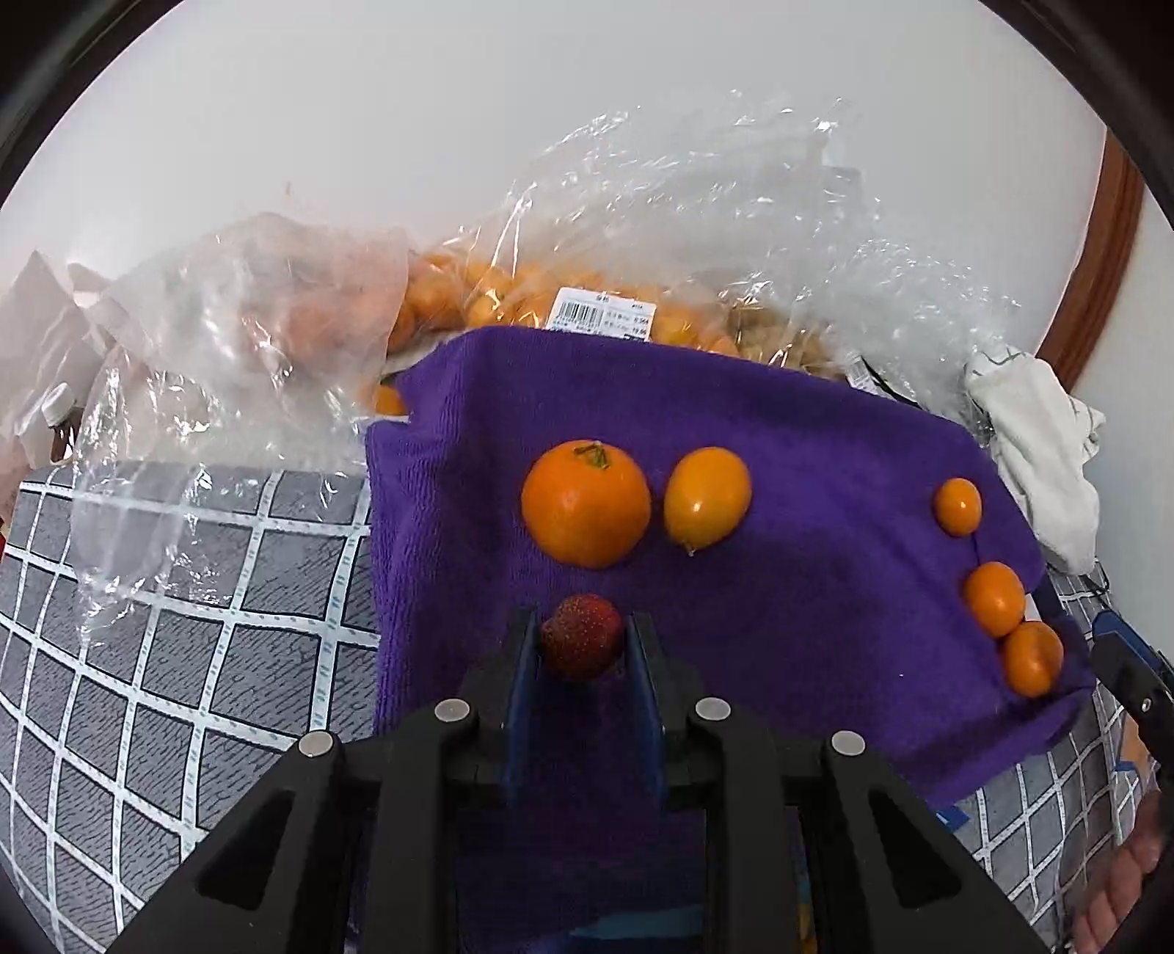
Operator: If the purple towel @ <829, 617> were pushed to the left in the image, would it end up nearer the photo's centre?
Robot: yes
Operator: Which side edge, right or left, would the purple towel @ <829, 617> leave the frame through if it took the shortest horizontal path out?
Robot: right
